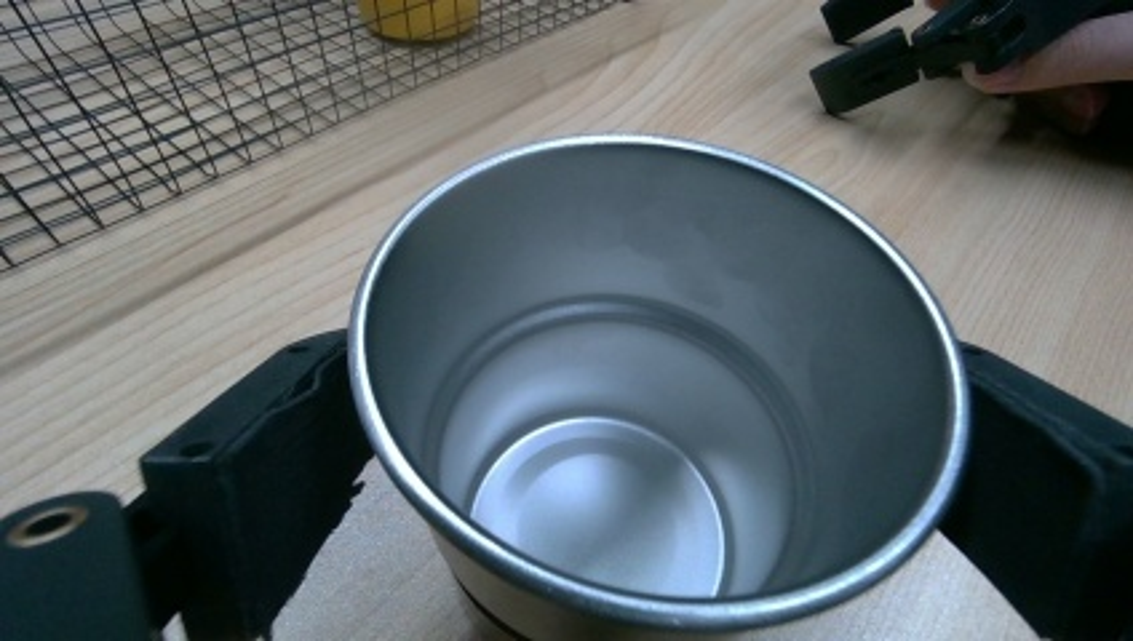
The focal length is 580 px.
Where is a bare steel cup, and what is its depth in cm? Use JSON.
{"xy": [658, 372], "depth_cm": 12.2}
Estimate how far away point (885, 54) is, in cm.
24.3
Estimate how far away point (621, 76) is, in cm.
28.3
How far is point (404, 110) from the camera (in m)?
0.25
